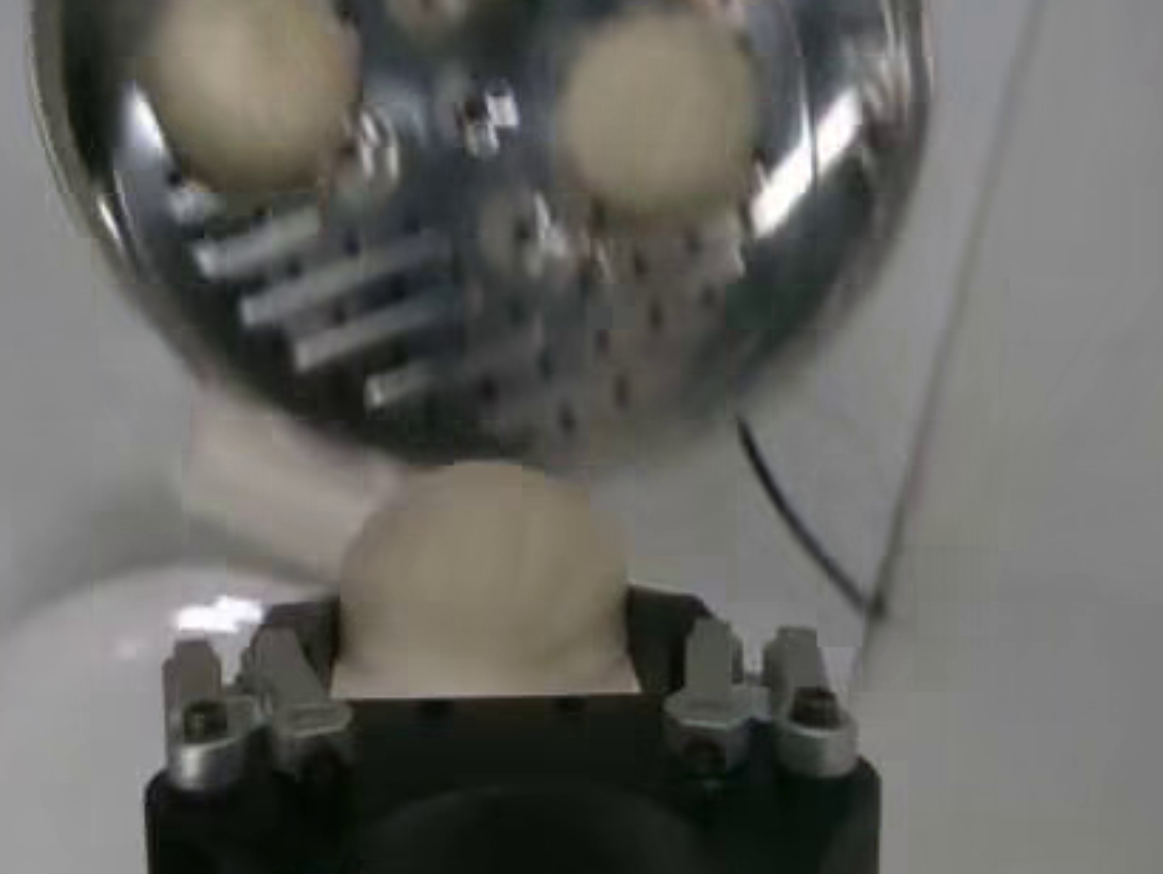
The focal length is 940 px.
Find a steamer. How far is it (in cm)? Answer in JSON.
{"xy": [483, 163], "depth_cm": 36.3}
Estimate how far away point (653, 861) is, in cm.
12.6
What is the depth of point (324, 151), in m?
0.344
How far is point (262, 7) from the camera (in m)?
0.316
